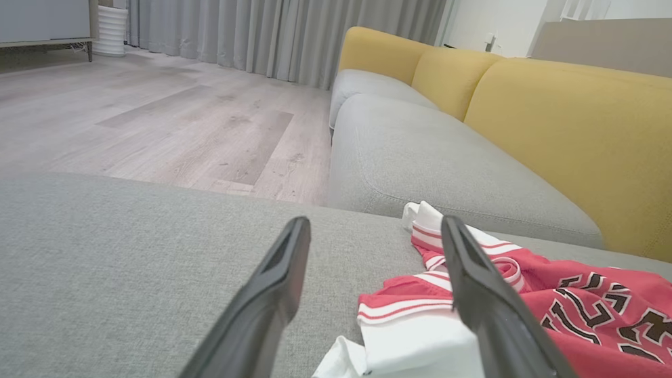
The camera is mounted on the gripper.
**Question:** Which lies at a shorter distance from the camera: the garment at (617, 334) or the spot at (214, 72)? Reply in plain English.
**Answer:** Between the garment at (617, 334) and the spot at (214, 72), the one more in the foreground is the garment at (617, 334).

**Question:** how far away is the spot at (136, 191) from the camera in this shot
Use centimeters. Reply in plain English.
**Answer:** The camera is separated from the spot at (136, 191) by 37.4 centimeters.

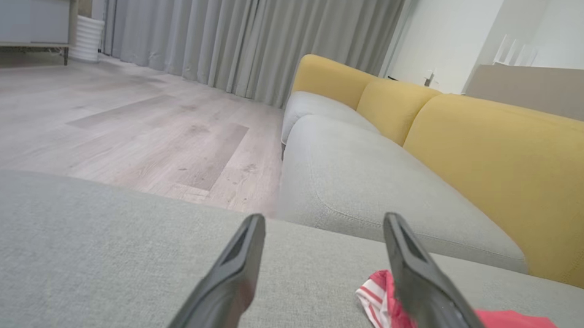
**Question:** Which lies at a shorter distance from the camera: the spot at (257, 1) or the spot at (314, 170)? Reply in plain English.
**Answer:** Between the spot at (257, 1) and the spot at (314, 170), the one more in the foreground is the spot at (314, 170).

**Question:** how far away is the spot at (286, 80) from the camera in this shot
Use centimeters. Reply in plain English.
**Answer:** The camera is separated from the spot at (286, 80) by 355.7 centimeters.

